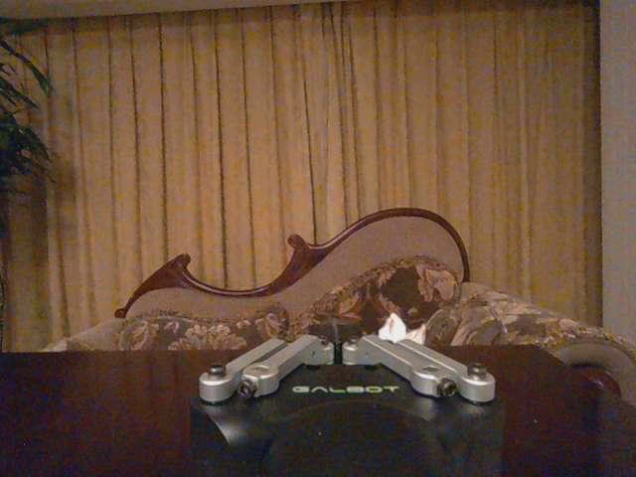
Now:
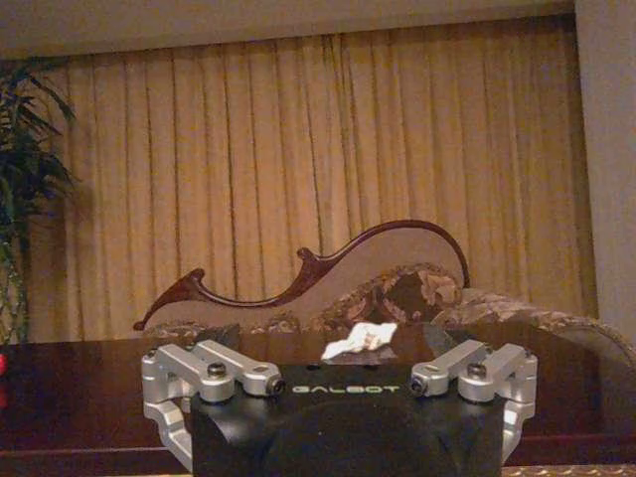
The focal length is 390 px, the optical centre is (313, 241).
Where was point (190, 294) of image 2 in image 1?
[174, 281]
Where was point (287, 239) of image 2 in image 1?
[279, 225]
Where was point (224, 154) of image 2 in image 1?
[214, 132]
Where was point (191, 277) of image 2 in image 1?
[176, 263]
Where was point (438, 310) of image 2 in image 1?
[436, 308]
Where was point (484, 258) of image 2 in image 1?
[485, 249]
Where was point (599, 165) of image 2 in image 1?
[614, 155]
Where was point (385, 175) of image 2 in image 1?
[384, 159]
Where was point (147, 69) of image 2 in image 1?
[133, 36]
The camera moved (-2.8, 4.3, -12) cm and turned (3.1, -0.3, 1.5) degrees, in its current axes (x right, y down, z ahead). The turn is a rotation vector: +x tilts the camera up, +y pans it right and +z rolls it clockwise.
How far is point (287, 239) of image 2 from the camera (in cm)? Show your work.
Same point in image 1: (279, 225)
Lens distortion: small
With the camera's turn undone = (279, 225) rotated by (-3.1, 0.3, -1.5) degrees = (281, 247)
Parallax in y = 247 - 239 = 8 px, too small to triangulate
Depth by eye ≈ 253.3 cm
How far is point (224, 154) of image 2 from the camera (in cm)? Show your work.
Same point in image 1: (214, 132)
Lens distortion: small
With the camera's turn undone = (214, 132) rotated by (-3.1, 0.3, -1.5) degrees = (215, 157)
Parallax in x = 215 - 224 = -9 px, too small to triangulate
Depth by eye ≈ 254.2 cm
